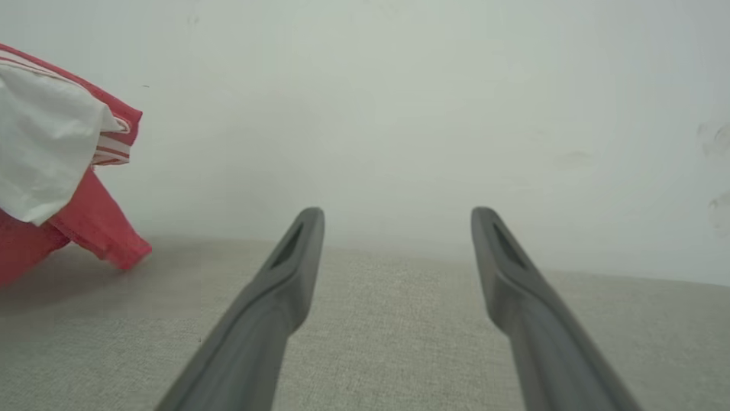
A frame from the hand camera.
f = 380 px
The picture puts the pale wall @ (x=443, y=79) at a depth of 49.1 cm.
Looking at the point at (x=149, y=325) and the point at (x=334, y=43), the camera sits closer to the point at (x=149, y=325).
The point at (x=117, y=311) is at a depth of 32.7 cm.
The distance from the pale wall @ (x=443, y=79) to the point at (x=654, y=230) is 37.0 cm.
